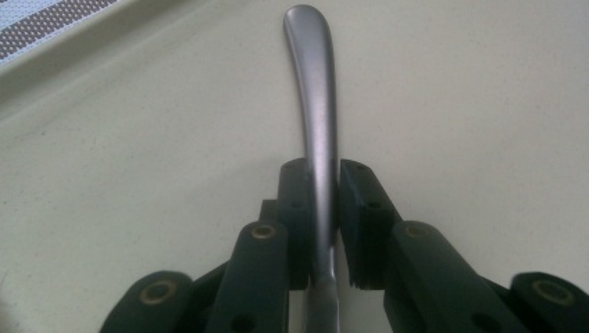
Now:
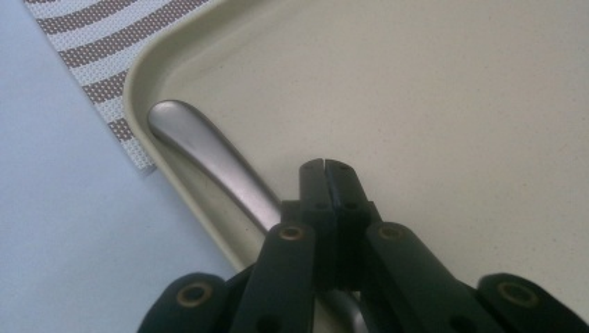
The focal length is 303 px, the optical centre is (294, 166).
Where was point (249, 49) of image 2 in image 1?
[81, 111]
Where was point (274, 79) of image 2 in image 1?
[106, 153]
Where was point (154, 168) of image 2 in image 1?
out of view
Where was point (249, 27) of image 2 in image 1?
[85, 80]
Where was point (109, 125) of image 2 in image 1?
out of view
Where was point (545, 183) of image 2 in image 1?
hidden
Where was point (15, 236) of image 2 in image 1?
out of view
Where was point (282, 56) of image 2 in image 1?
[120, 122]
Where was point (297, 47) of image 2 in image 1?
[140, 112]
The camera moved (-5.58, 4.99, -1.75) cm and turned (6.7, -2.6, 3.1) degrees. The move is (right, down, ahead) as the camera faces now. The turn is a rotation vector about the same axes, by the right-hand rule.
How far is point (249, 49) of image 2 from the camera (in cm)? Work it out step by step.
Same point in image 1: (81, 111)
Lens distortion: small
Corrected for the turn = (81, 111) rotated by (-6.7, 2.6, -3.1) degrees = (102, 159)
Disparity in x = 102 - 249 = -147 px
Pixels from centre = 102 - 294 = -192 px
Depth = (focal length · move right - pixels from centre · move ahead) / disparity = (303 · (-5.58) - (-192) · (-1.75)) / (-147) = (-1690.74 - 336) / (-147) = -2026.74 / (-147) = 13.8 cm
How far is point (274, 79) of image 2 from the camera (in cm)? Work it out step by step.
Same point in image 1: (106, 153)
Lens distortion: small
Corrected for the turn = (106, 153) rotated by (-6.7, 2.6, -3.1) degrees = (124, 198)
Disparity in x = 124 - 274 = -150 px
Pixels from centre = 124 - 294 = -170 px
Depth = (focal length · move right - pixels from centre · move ahead) / disparity = (303 · (-5.58) - (-170) · (-1.75)) / (-150) = (-1690.74 - 297.5) / (-150) = -1988.24 / (-150) = 13.3 cm
